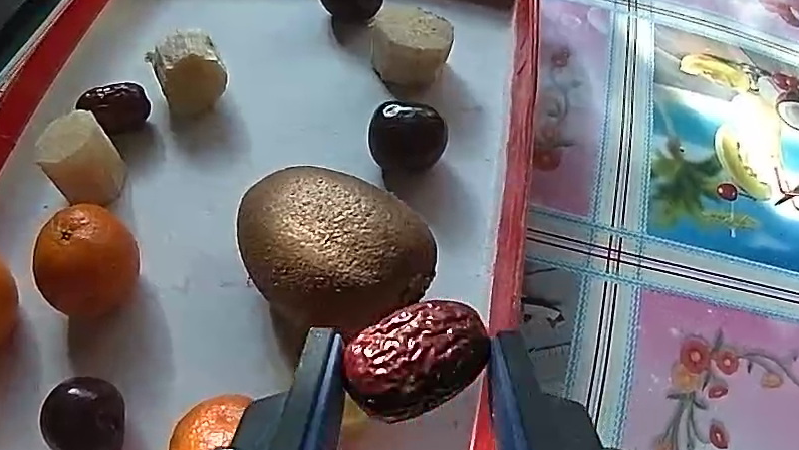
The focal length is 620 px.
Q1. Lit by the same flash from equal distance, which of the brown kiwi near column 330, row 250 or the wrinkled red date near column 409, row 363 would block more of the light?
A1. the brown kiwi

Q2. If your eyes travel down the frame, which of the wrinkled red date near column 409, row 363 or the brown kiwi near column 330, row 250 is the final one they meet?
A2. the wrinkled red date

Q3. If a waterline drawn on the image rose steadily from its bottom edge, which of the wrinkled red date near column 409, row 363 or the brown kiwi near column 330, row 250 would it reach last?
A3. the brown kiwi

